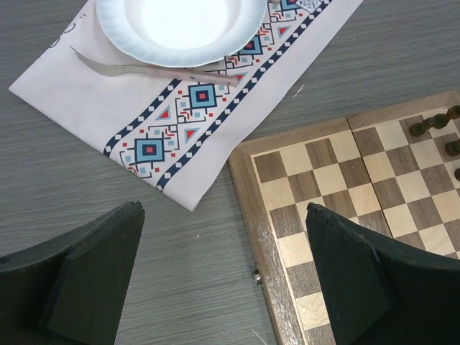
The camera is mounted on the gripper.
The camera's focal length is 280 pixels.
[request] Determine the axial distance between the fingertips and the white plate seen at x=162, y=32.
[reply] 288 mm
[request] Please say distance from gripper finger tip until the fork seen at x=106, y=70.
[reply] 297 mm
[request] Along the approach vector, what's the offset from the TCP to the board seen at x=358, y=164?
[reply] 124 mm
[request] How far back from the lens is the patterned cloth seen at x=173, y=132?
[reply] 340 mm
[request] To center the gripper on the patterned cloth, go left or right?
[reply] Left
